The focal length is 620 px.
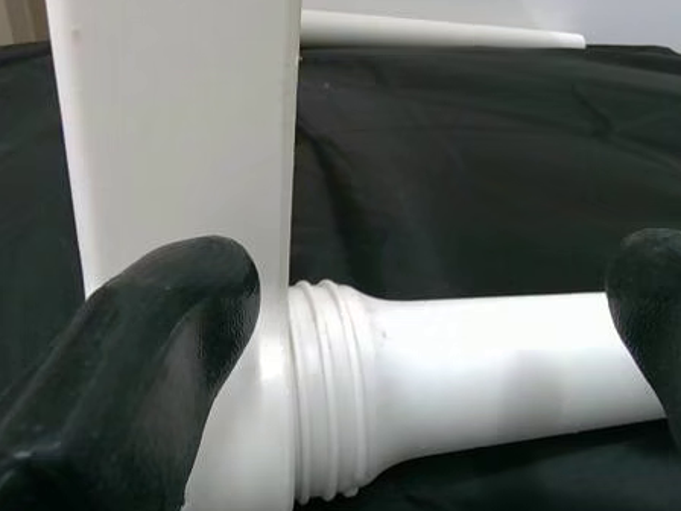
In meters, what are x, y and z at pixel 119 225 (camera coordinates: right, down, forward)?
(-0.041, -0.005, 0.116)

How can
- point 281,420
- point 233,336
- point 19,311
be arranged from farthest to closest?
point 19,311 → point 281,420 → point 233,336

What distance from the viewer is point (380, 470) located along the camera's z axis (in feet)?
0.467

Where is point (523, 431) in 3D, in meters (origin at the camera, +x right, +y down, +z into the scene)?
(0.045, 0.043, 0.150)

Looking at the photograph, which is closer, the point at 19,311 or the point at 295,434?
the point at 295,434

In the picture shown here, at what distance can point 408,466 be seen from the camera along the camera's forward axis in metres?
0.148

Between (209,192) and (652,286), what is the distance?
77 millimetres

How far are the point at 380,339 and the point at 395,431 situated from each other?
2.0 centimetres

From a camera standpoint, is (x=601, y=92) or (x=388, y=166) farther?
(x=601, y=92)

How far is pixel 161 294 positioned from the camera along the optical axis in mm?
75

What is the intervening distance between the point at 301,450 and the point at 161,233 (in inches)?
2.08

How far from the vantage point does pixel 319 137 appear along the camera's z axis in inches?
13.49

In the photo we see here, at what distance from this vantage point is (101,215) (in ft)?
0.377

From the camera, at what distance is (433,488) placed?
0.143 m

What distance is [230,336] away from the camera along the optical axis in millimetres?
93

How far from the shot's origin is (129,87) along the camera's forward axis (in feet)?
0.347

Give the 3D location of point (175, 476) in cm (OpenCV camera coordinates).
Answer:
(-1.9, 2.6, 7.4)

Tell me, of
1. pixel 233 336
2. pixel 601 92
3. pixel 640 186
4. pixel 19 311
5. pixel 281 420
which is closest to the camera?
pixel 233 336

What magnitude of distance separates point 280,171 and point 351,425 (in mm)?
56

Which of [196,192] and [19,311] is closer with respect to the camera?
[196,192]

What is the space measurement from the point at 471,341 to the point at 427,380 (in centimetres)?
1.6

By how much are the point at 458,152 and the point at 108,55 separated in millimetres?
246

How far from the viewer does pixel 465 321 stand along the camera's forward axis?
0.502 ft
